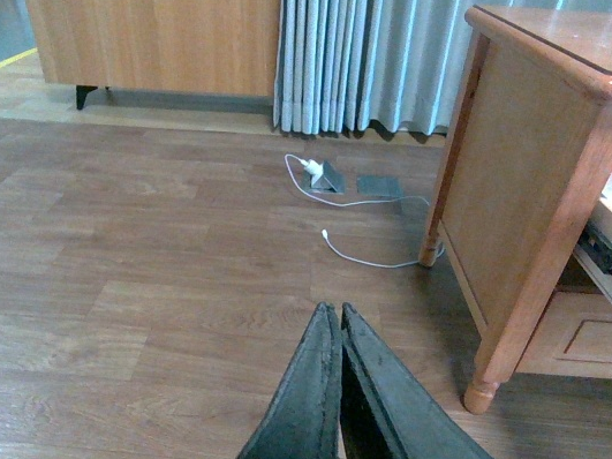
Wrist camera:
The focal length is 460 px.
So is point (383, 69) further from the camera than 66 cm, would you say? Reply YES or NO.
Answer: YES
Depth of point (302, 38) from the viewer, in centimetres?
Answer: 140.0 cm
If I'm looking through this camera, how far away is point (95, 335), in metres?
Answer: 0.803 m
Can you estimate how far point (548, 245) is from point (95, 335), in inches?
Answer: 28.6 in
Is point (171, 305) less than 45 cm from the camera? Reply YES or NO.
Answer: NO
